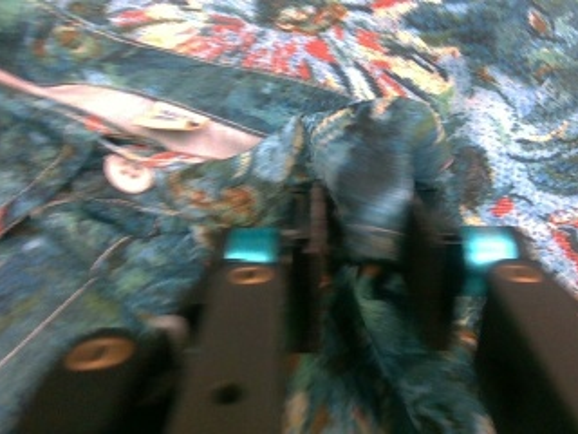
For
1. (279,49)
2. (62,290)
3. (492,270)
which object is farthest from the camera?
(279,49)

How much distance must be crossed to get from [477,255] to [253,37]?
110mm

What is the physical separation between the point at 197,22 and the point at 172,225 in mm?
79

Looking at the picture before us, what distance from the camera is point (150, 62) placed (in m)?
0.14

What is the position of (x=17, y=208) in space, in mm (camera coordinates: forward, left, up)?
(124, 81, 2)

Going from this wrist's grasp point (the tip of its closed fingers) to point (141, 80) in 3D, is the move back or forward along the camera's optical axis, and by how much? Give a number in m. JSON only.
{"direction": "forward", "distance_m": 0.028}

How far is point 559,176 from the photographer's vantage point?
0.359ft

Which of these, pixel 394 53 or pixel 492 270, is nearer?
pixel 492 270

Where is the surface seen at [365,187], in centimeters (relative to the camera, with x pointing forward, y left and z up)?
(8.2, -1.6, 0.6)

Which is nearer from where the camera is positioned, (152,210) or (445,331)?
(445,331)

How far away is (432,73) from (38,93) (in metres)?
0.13

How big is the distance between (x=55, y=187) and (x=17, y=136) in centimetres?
2.5

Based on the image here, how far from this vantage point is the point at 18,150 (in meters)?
0.13

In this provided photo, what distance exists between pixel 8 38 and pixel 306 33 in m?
0.11

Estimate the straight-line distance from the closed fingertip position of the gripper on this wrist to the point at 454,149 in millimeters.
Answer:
43

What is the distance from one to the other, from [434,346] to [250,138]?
0.08 metres

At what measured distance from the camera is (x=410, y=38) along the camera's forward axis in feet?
0.42

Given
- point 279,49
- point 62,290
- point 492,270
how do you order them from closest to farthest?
point 492,270 → point 62,290 → point 279,49

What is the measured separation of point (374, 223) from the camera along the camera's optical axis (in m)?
0.08

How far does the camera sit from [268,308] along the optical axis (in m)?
0.06

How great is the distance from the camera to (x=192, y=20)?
14.6 cm

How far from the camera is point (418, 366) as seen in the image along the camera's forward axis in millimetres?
82

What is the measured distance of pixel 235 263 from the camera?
75 mm

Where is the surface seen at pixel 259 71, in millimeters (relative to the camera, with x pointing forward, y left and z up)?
(135, 10, 50)

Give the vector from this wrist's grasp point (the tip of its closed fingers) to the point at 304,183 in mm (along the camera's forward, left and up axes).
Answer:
(-11, 14, 15)

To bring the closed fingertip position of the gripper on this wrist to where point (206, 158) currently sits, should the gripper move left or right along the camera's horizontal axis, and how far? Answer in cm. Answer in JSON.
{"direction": "left", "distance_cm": 4.3}

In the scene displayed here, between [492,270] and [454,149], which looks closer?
[492,270]
